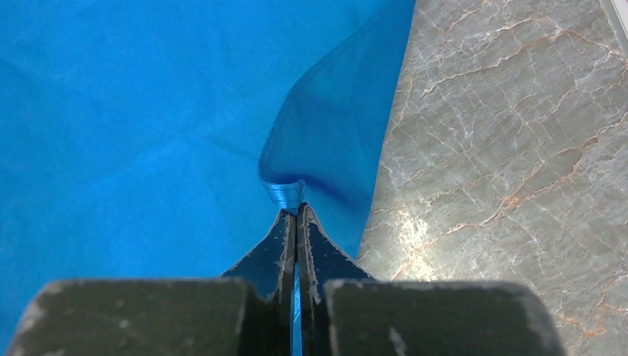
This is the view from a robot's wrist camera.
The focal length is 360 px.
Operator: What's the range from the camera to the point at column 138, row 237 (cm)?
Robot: 31.5
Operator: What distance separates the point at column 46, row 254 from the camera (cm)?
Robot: 33.0
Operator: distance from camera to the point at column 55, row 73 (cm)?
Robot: 32.8
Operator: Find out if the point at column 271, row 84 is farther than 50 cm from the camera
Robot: no
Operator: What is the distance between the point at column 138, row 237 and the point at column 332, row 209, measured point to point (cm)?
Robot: 17.6
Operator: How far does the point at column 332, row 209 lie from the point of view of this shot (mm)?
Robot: 278
